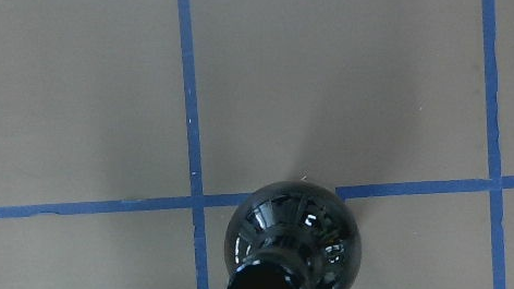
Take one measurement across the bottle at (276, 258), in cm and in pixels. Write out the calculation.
Physical size ~ 7.0 cm
Edges: (226, 260), (360, 257)
Apparent size = sqrt((360 - 226)**2 + (260 - 257)**2) = 134 px
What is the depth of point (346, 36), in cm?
40.5
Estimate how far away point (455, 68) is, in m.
0.399
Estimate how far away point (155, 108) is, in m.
0.421
